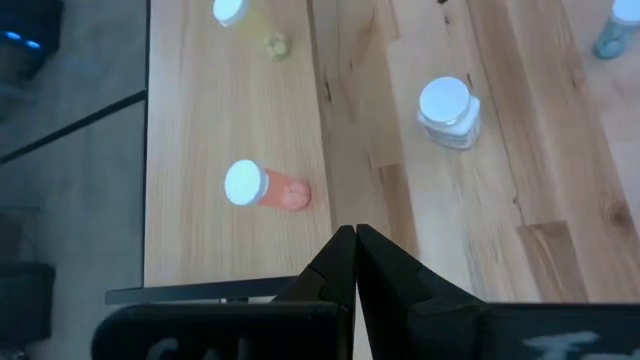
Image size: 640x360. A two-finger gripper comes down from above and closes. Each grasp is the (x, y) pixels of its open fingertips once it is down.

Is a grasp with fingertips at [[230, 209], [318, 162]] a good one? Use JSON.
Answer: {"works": true}

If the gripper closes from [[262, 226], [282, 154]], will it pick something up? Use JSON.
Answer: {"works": true}

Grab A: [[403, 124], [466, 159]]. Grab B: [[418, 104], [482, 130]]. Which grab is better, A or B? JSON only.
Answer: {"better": "B", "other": "slips"}

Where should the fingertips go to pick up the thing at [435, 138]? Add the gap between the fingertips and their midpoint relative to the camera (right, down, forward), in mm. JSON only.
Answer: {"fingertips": [[418, 100], [485, 131]], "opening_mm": 66, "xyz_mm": [114, -61, 290]}

